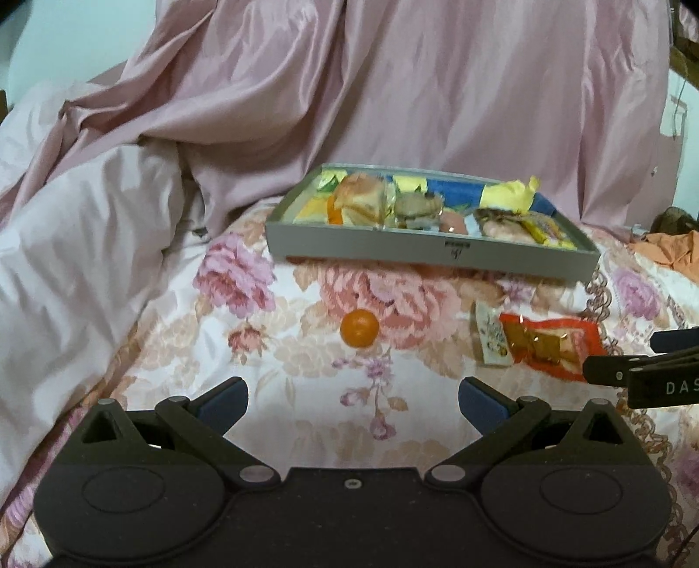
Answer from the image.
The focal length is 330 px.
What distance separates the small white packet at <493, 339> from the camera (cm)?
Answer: Looks like 30 centimeters.
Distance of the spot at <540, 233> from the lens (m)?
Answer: I'd estimate 0.30 meters.
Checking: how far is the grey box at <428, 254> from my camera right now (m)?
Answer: 0.29 meters or so.
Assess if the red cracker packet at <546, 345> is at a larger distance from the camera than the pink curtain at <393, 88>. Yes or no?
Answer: no
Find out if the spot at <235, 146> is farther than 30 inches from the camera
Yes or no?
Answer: no
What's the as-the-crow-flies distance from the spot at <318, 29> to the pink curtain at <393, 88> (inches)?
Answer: Close to 7 inches.
